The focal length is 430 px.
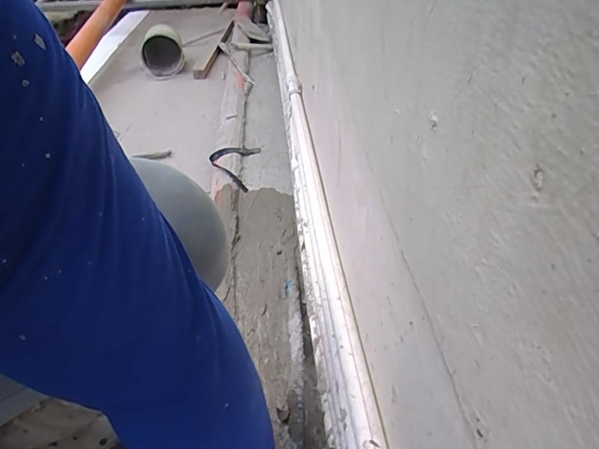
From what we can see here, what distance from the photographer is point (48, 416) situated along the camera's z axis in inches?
16.56

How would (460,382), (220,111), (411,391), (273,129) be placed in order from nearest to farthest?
1. (460,382)
2. (411,391)
3. (273,129)
4. (220,111)

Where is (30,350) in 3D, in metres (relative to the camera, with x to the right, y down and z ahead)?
(-0.126, 0.059, 0.202)

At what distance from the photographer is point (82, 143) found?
0.189 meters

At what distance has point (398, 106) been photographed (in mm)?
268

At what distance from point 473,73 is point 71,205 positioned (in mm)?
172

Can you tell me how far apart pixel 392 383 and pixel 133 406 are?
197 millimetres

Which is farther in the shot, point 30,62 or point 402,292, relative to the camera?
point 402,292

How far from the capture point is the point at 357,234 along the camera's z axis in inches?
17.54

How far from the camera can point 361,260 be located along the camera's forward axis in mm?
429

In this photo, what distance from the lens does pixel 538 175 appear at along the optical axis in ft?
0.435

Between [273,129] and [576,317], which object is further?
[273,129]

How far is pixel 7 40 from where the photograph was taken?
15.4 cm

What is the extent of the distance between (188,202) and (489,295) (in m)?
0.256

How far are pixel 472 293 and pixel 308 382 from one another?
544mm

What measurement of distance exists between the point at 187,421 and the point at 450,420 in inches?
6.34

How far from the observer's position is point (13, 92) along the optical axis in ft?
0.512

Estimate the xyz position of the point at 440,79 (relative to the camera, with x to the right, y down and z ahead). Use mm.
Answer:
(65, -67, 201)

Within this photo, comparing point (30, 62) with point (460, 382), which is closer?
point (30, 62)

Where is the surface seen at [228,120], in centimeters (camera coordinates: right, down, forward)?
(-21.3, -31.3, 130.4)

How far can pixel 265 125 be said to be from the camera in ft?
4.315

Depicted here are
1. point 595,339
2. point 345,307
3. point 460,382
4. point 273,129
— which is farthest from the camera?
point 273,129

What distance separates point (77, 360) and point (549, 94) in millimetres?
233
